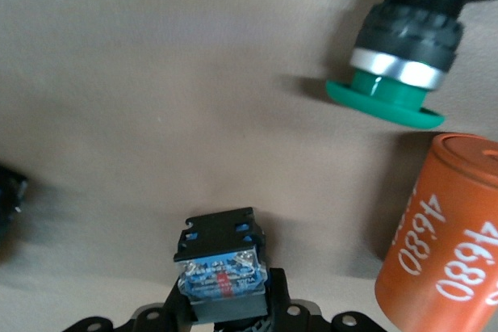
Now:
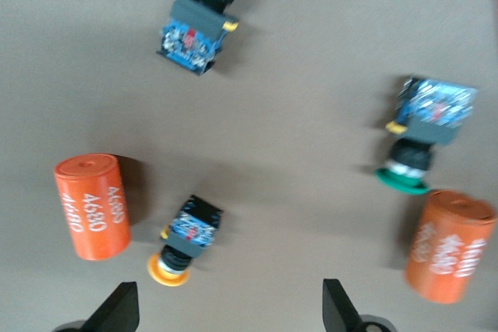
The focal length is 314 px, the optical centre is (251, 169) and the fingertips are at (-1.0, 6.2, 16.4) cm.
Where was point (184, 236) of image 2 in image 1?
out of view
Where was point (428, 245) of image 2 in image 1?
[426, 244]
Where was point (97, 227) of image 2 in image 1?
out of view
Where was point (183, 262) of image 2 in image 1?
out of view
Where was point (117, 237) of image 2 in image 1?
out of view
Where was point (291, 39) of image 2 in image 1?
out of view
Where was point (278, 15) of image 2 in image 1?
out of view
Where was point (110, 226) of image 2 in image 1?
out of view
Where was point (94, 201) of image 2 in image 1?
out of view
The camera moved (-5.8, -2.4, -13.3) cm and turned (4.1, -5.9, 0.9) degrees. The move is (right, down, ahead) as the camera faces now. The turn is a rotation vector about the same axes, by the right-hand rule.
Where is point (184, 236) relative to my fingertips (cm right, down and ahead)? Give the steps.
In image 1: out of view, so can't triangulate
Depth by eye ≈ 26.2 cm
Right of the camera = (x − centre x) × depth / focal length = (184 − 251) × 26.2 / 314 = -5.6 cm
Down from the camera = (y − centre y) × depth / focal length = (236 − 169) × 26.2 / 314 = 5.6 cm
Offset = (right, down, depth) − fingertips = (-5.6, 5.6, 26.2) − (-1.0, 6.2, 16.4) = (-4.6, -0.6, 9.8) cm
Between the fingers? no
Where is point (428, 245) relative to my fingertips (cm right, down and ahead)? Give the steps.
In image 1: (426, 244)
Lens distortion: small
Corrected for the turn = (426, 244) rotated by (-4.1, 5.9, -0.9) degrees = (477, 271)
Shift in x = 477 − 428 = 49 px
Pixels from centre = 477 − 251 = 226 px
Depth = (focal length × move right − pixels from centre × move ahead) / shift = (314 × (-5.8) − 226 × (-13.3)) / 49 = (-1821.2 − (-3005.8)) / 49 = 1184.6 / 49 = 24.2 cm
Right of the camera ≈ 13.7 cm
Down from the camera ≈ 6.0 cm
Offset = (right, down, depth) − fingertips = (13.7, 6.0, 24.2) − (-1.0, 6.2, 16.4) = (14.7, -0.2, 7.8) cm
Between the fingers? no
